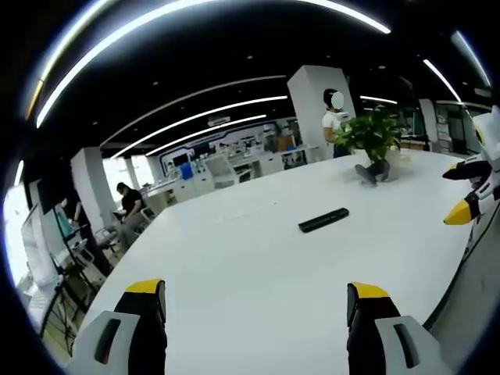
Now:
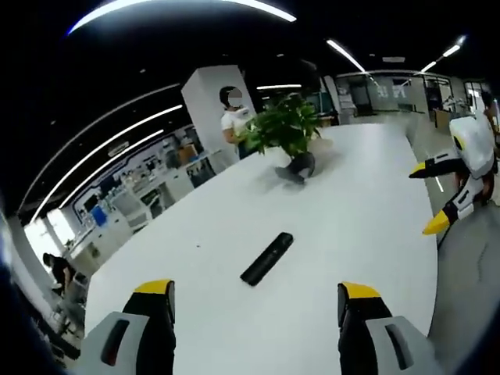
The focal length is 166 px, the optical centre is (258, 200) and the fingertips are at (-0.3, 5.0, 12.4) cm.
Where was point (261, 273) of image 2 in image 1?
[315, 226]
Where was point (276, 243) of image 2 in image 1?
[335, 213]
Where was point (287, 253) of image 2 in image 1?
[341, 221]
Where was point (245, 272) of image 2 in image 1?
[304, 222]
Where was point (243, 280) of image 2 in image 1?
[299, 227]
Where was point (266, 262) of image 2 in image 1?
[322, 221]
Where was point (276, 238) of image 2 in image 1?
[336, 210]
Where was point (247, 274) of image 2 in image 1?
[304, 224]
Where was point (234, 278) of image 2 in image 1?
[292, 225]
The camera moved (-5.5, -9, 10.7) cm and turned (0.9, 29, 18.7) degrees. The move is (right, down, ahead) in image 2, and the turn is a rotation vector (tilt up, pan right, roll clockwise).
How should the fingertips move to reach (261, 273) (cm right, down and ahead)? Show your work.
Match in image 1: (315, 226)
Lens distortion: too large to triangulate
Estimated depth ~ 31.2 cm
Right of the camera ~ 0.5 cm
Down from the camera ~ 14.8 cm
Offset = (right, down, depth) - fingertips = (0.5, 14.8, 31.2) - (-0.3, 5.0, 12.4) = (0.8, 9.8, 18.8) cm
Between the fingers? no
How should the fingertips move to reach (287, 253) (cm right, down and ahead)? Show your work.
Match in image 1: (341, 221)
Lens distortion: too large to triangulate
Estimated depth ~ 34.2 cm
Right of the camera ~ 6.3 cm
Down from the camera ~ 11.4 cm
Offset = (right, down, depth) - fingertips = (6.3, 11.4, 34.2) - (-0.3, 5.0, 12.4) = (6.6, 6.4, 21.8) cm
Between the fingers? no
